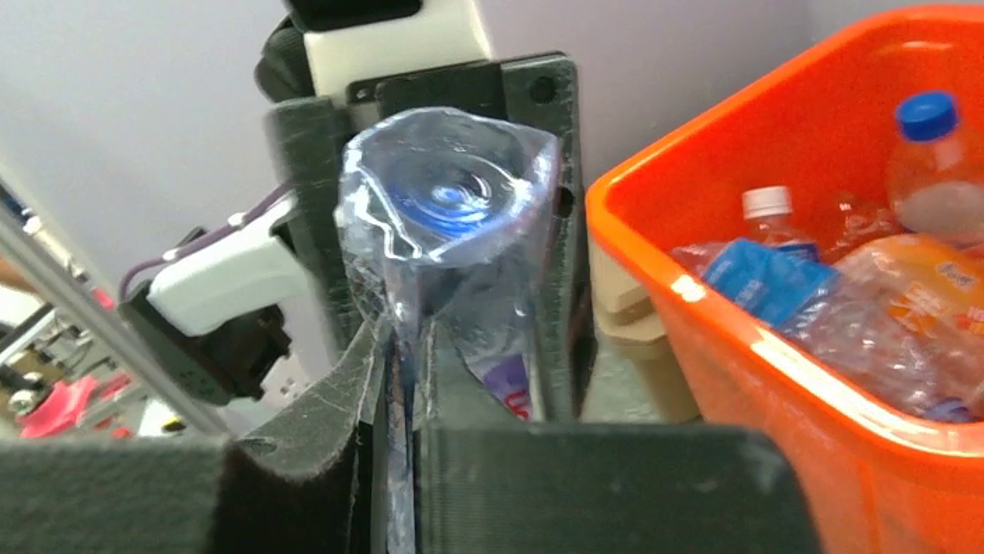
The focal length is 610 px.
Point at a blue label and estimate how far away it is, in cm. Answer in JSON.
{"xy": [756, 275], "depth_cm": 39.6}
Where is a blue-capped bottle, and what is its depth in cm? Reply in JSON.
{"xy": [945, 173], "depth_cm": 39.3}
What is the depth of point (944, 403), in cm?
32.4
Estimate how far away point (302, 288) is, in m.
0.400
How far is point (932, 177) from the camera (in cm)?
39.9
